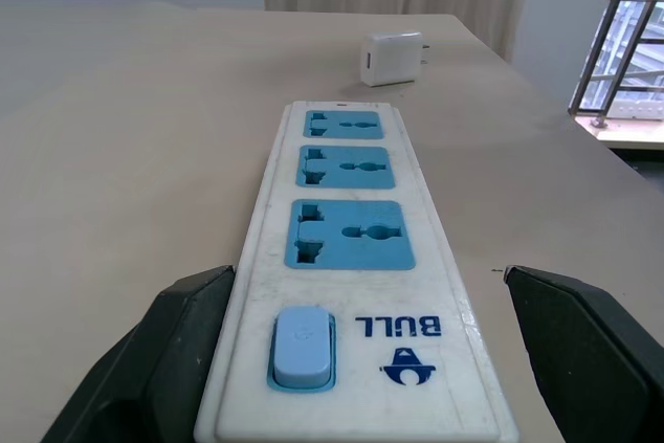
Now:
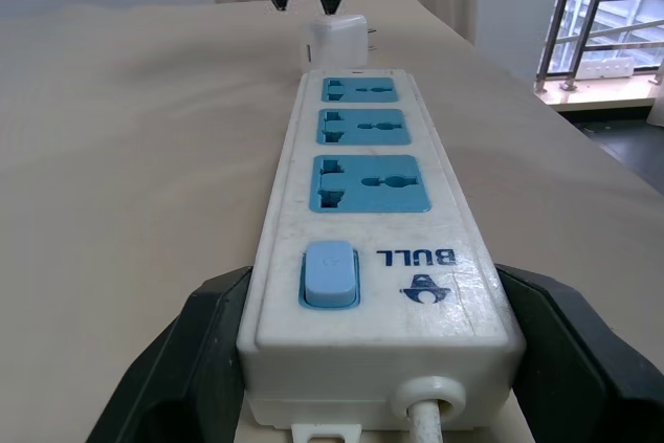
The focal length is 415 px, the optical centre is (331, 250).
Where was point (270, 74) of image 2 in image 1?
[315, 90]
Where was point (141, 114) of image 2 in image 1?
[199, 116]
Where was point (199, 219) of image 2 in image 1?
[250, 212]
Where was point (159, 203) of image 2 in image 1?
[216, 195]
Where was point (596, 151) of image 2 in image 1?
[608, 187]
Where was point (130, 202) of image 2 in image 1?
[190, 192]
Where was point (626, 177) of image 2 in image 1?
[633, 213]
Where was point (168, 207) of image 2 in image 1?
[223, 200]
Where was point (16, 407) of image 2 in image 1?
[102, 345]
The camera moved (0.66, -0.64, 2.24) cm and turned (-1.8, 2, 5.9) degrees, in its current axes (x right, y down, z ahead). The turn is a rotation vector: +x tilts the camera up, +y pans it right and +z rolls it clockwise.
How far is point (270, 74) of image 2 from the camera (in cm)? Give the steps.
In image 1: (315, 90)
Lens distortion: small
Corrected for the turn = (315, 90) rotated by (1.8, -2, -5.9) degrees = (283, 78)
Disparity in x = 283 - 270 = 13 px
Pixels from centre = 283 - 331 = -48 px
Depth = (focal length * move right - pixels from centre * move ahead) / disparity = (415 * 0.66 - (-48) * 2.24) / 13 = (273.9 - (-107.52)) / 13 = 381.42 / 13 = 29.3 cm
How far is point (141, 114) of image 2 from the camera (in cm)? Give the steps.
In image 1: (199, 116)
Lens distortion: small
Corrected for the turn = (199, 116) rotated by (1.8, -2, -5.9) degrees = (167, 115)
Disparity in x = 167 - 141 = 26 px
Pixels from centre = 167 - 331 = -164 px
Depth = (focal length * move right - pixels from centre * move ahead) / disparity = (415 * 0.66 - (-164) * 2.24) / 26 = (273.9 - (-367.36)) / 26 = 641.26 / 26 = 24.7 cm
